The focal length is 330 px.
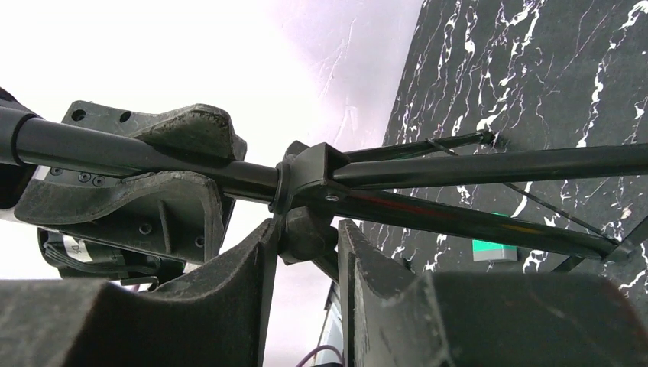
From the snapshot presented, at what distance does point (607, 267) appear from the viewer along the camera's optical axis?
0.880 ft

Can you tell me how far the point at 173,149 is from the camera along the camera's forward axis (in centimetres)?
15.1

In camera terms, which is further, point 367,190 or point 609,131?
point 609,131

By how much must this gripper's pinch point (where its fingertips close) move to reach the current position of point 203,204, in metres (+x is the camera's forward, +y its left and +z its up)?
(-0.015, 0.041, 0.010)

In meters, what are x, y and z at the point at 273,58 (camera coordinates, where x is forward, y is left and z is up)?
(0.597, 0.093, 0.232)

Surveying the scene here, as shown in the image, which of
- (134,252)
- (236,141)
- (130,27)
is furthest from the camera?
(130,27)

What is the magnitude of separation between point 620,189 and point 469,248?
170mm

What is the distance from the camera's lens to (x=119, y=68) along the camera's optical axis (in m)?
0.531

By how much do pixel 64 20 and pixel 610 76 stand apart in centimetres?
69.6

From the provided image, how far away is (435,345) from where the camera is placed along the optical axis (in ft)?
0.127

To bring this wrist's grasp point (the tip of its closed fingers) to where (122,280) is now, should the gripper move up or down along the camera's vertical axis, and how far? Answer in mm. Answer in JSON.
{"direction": "down", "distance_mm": 58}

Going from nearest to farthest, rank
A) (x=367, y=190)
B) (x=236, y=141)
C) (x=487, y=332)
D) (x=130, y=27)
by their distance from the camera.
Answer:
(x=487, y=332) → (x=236, y=141) → (x=367, y=190) → (x=130, y=27)

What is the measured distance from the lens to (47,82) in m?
0.508

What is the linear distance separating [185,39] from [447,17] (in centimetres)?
43.4

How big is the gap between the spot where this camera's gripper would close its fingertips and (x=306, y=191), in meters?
0.017

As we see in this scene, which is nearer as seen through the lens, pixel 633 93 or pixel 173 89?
pixel 633 93

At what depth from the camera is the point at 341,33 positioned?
621 millimetres

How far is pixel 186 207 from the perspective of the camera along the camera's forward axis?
148mm

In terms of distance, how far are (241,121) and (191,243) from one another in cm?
46.1

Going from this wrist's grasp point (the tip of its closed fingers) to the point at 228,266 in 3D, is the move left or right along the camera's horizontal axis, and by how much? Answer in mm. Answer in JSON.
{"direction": "left", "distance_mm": 18}

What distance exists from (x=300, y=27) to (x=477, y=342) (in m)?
0.645

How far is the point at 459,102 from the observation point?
473 millimetres

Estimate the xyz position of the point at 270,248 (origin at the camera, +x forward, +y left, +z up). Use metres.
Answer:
(0.135, 0.022, -0.025)

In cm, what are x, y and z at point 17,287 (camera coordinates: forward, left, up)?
(3.4, 3.1, -1.0)

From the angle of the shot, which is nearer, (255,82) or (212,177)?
(212,177)

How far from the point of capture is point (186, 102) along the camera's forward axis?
573mm

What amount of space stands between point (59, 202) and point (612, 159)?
250 mm
